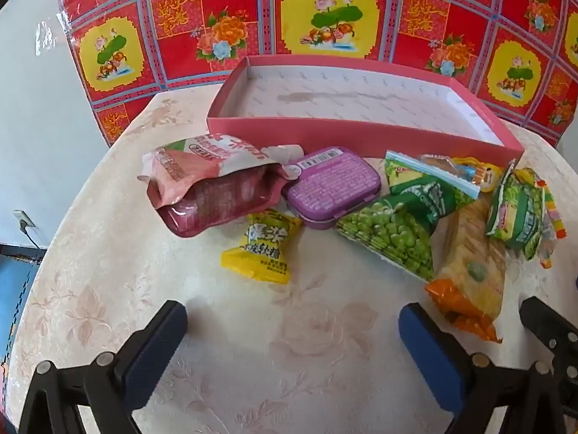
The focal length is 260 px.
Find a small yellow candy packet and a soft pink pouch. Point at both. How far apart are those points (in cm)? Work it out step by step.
Small yellow candy packet: at (261, 249), depth ≈ 11.3 cm
Soft pink pouch: at (214, 188), depth ≈ 10.4 cm
Gap across the image ≈ 3.3 cm
Depth gap = 11.3 − 10.4 = 0.9 cm
Distance = √(gap across the image² + depth gap²) = √(3.3² + 0.9²) = 3.4 cm
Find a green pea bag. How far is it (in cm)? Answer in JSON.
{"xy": [394, 229], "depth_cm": 11.3}
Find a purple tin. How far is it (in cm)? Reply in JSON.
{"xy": [331, 186], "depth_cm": 13.8}
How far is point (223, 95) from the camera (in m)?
0.194
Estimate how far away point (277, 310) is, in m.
0.113
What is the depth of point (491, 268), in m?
0.099
